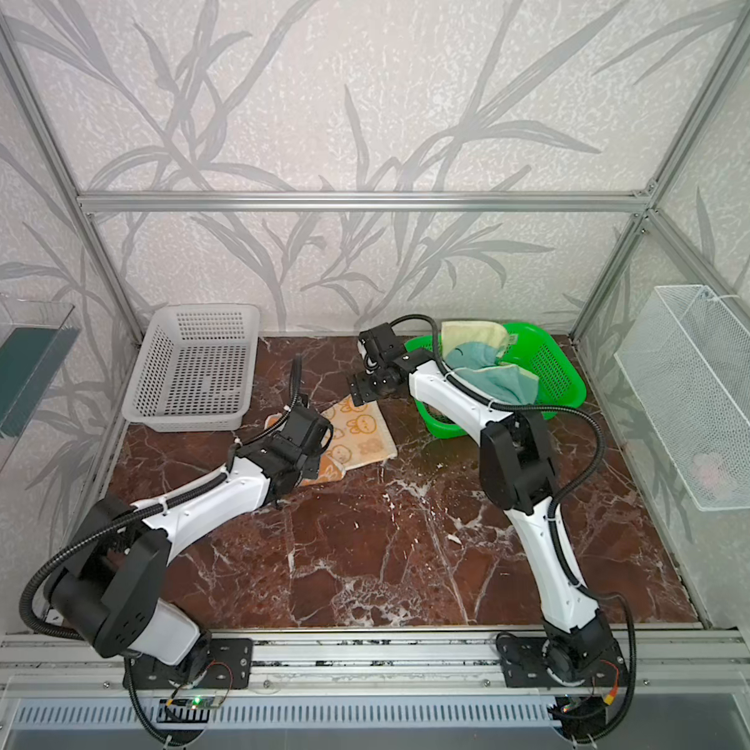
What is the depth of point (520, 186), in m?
0.974
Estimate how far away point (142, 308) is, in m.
1.202
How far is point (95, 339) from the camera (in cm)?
108.1
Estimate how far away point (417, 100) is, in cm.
84.2
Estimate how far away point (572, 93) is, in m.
0.834
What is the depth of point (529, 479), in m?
0.627
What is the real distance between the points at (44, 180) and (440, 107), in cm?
76.7
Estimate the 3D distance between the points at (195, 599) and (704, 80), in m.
1.289
